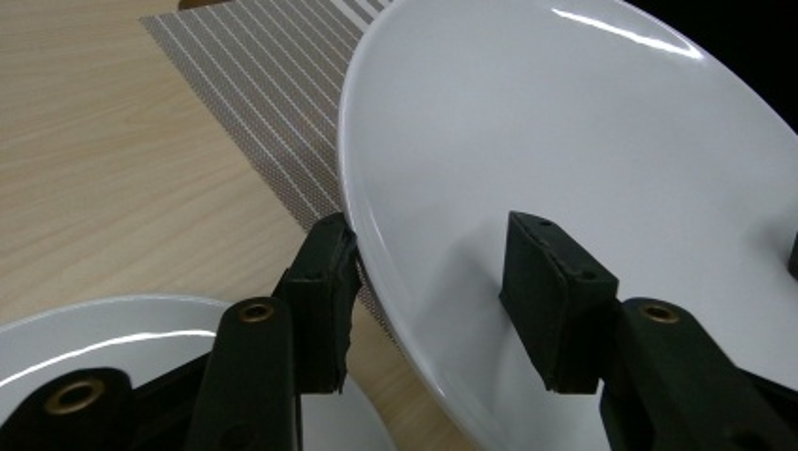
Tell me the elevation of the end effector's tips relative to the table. I'd estimate 108 mm.
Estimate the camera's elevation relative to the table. The camera is at 201 mm.
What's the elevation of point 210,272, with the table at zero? Its height is 0 mm.
